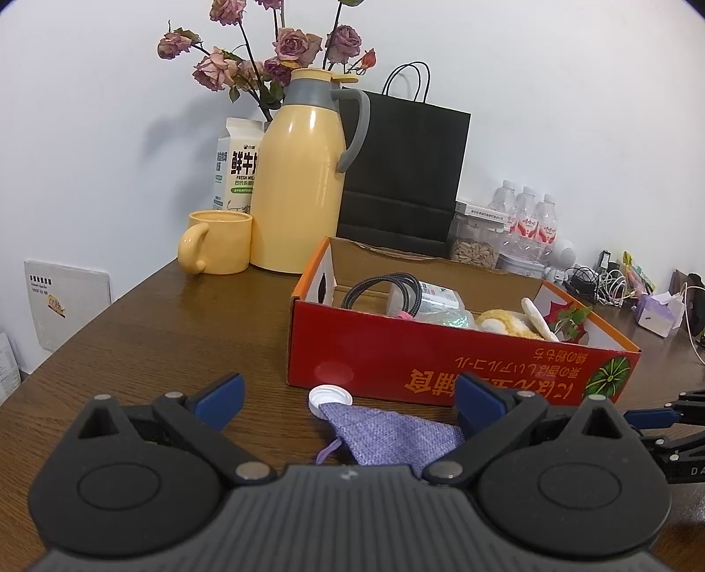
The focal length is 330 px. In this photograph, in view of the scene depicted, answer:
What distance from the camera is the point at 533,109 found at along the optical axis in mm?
632

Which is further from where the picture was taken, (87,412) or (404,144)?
(404,144)

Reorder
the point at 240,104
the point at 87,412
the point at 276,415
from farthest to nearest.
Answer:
the point at 240,104, the point at 276,415, the point at 87,412

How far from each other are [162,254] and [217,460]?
31.40 inches

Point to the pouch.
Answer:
(388, 436)

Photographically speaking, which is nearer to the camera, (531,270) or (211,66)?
(211,66)

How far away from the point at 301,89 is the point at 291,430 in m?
0.445

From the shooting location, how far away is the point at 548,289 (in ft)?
1.364

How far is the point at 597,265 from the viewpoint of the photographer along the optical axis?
76.8cm

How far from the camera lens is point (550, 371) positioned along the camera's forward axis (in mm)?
226

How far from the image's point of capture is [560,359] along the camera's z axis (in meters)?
0.221

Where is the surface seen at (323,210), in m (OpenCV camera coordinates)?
(-0.038, -0.121, 0.467)

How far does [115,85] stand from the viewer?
0.549 metres

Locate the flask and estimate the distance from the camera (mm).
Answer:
(300,189), 441 mm

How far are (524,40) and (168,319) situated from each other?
956mm

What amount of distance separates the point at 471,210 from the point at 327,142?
291mm

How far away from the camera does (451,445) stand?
0.574ft

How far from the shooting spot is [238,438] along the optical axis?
18.1 centimetres

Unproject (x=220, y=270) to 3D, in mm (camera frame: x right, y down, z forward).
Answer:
(-180, -33, 432)
